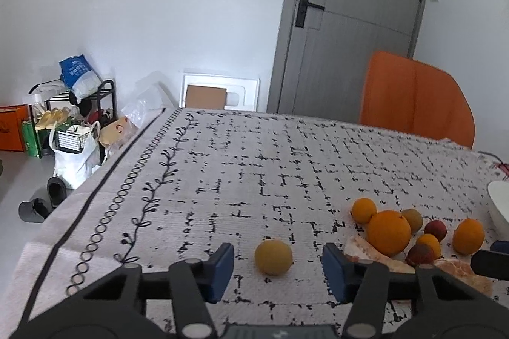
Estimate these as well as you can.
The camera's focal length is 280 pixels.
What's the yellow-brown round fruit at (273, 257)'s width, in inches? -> 1.1 inches.
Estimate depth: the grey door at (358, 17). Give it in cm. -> 144.9 centimeters.
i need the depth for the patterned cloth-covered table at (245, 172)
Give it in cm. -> 31.5 centimeters.
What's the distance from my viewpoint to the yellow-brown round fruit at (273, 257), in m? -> 0.196 meters.
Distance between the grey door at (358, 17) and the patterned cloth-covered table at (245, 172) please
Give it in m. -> 1.592 meters.
